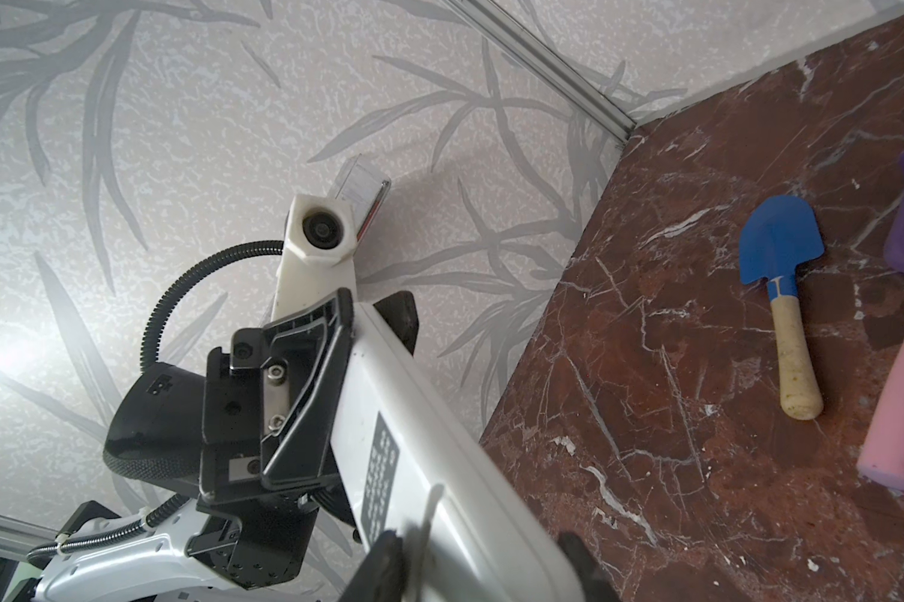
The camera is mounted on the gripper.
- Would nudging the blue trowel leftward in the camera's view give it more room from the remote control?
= no
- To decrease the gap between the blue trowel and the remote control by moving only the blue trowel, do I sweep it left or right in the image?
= left
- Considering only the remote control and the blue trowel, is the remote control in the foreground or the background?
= the foreground
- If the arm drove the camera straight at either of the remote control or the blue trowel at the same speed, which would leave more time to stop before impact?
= the blue trowel
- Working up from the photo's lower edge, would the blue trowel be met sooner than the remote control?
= no
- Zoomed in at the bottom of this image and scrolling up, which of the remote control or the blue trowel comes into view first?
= the remote control
